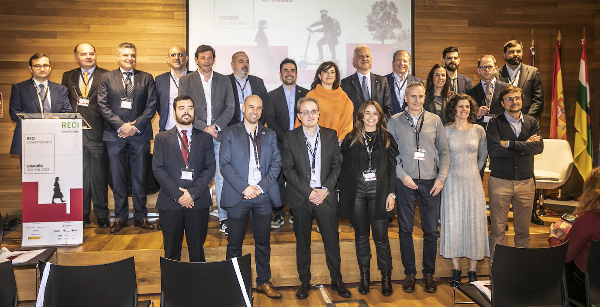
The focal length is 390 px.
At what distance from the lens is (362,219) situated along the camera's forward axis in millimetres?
3182

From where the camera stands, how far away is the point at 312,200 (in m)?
3.07

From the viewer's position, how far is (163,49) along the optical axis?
5312 millimetres

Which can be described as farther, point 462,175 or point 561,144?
point 561,144

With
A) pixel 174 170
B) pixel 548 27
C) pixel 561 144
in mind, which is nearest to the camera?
pixel 174 170

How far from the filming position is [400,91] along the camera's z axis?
4.17 metres

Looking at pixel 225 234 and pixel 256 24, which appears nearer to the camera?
pixel 225 234

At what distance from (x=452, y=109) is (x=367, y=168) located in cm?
96

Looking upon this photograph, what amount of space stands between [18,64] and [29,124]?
7.57ft

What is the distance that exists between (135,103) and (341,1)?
3.13 m

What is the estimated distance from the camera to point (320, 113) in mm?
3697

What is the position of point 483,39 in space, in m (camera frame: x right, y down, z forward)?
(2.77, -1.73, 5.93)

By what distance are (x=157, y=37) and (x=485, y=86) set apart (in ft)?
13.6

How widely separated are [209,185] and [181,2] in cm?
320

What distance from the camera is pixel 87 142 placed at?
401 cm

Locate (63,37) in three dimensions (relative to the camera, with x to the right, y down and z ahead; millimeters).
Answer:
(-3100, -1517, 5137)

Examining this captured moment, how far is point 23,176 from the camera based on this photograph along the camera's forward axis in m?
3.39

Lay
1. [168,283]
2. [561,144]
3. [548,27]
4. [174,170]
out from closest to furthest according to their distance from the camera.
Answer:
1. [168,283]
2. [174,170]
3. [561,144]
4. [548,27]

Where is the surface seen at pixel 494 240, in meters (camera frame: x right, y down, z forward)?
(1.76, 0.79, 3.55)

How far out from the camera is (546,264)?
2.06 metres

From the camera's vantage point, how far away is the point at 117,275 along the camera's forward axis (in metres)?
1.89

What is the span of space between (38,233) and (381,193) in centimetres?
298
